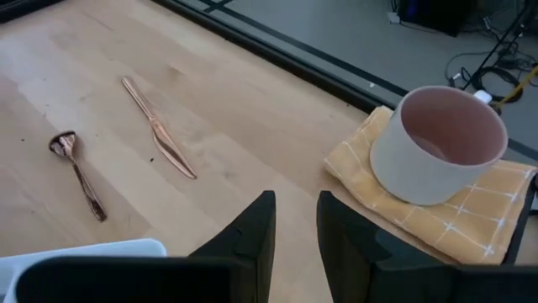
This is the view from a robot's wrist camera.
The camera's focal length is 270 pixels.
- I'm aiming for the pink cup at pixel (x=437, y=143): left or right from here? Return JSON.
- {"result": "right"}
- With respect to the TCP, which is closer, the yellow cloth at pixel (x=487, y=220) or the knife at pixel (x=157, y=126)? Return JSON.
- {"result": "yellow cloth"}
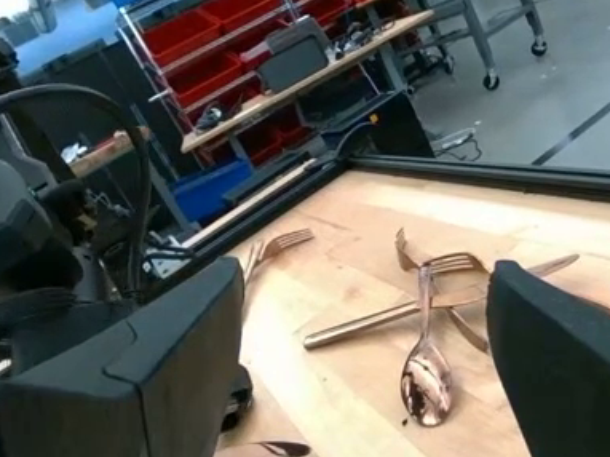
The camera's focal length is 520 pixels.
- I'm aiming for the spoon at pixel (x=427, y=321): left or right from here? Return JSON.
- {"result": "right"}
